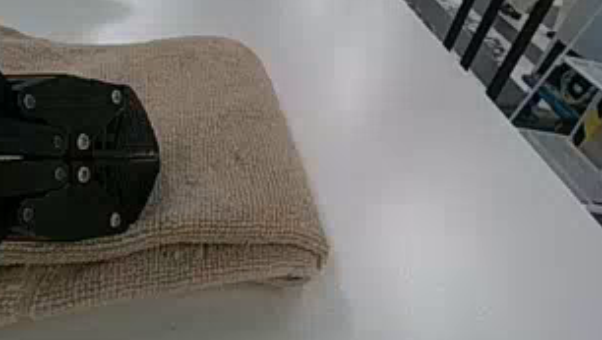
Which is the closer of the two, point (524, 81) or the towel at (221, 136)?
The towel at (221, 136).
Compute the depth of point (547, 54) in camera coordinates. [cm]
Point (547, 54) sits about 244.6 cm away.
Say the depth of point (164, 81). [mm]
258 mm.
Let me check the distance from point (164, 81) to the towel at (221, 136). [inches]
Straight line: 2.5 in.
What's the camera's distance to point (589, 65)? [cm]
Close to 181.0 cm.
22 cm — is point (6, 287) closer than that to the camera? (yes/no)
Yes
